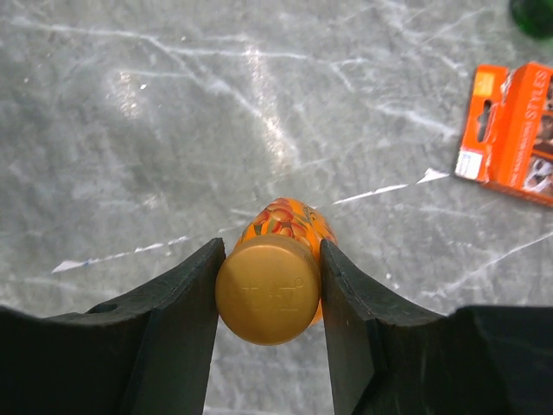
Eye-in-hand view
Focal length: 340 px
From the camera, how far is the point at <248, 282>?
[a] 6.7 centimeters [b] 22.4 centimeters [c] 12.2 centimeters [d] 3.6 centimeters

[c] 12.2 centimeters

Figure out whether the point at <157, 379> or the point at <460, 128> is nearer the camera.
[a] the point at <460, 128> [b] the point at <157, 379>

[b] the point at <157, 379>

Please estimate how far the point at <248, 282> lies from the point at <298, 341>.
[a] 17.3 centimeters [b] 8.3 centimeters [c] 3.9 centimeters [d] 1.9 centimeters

[a] 17.3 centimeters

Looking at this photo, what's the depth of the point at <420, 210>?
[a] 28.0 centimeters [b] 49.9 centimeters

[a] 28.0 centimeters

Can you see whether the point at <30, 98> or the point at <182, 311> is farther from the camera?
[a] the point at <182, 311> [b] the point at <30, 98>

[b] the point at <30, 98>

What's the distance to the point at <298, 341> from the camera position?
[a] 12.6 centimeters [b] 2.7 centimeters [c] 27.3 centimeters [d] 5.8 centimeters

[c] 27.3 centimeters

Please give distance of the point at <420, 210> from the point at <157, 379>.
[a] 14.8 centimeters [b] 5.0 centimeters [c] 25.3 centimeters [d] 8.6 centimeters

[c] 25.3 centimeters

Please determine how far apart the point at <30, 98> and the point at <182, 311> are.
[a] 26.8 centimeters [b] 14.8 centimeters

[a] 26.8 centimeters

